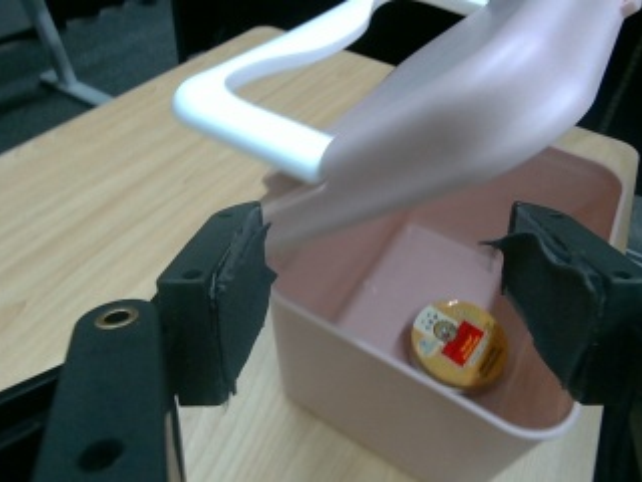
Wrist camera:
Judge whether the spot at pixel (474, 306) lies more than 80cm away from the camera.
no

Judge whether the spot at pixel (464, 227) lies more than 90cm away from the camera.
no

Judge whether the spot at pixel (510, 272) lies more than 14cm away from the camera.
no

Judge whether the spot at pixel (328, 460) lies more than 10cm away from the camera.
yes

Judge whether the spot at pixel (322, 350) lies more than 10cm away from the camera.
yes

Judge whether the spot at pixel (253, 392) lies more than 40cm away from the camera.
no

